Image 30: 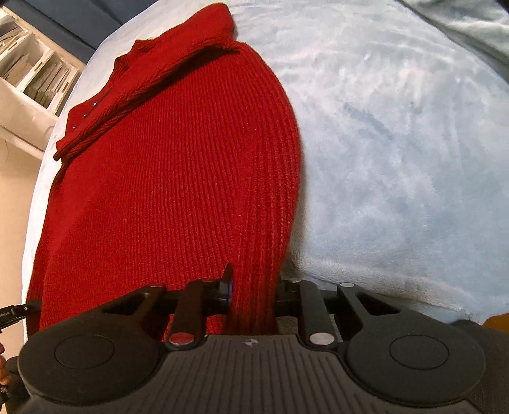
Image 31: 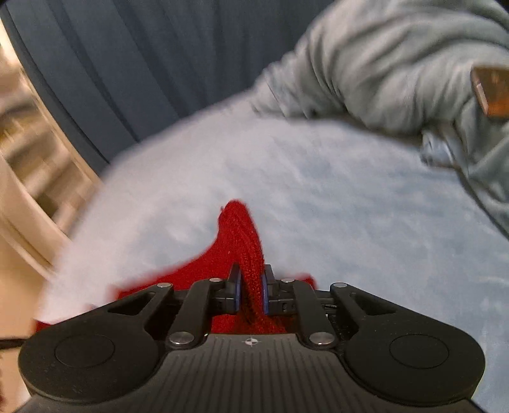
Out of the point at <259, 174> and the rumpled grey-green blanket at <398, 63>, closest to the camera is the rumpled grey-green blanket at <398, 63>.
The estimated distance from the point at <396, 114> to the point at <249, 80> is 877 millimeters.
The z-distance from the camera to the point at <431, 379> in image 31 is 34 millimeters.
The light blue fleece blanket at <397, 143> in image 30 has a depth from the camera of 170 millimeters.
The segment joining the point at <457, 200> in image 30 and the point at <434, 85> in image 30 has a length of 132 millimeters.
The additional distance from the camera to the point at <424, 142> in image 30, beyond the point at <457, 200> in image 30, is 26 millimeters.
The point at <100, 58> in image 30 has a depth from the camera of 762 millimeters.
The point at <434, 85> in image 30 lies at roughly 172 millimeters from the camera.
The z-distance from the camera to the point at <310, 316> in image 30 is 71 millimeters.
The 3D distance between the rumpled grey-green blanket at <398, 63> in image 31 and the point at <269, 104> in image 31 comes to 502 millimeters.
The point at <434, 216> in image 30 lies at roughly 142 millimeters from the camera.
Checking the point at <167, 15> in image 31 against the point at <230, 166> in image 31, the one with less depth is the point at <230, 166> in image 31.
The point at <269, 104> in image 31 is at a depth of 751 millimeters.
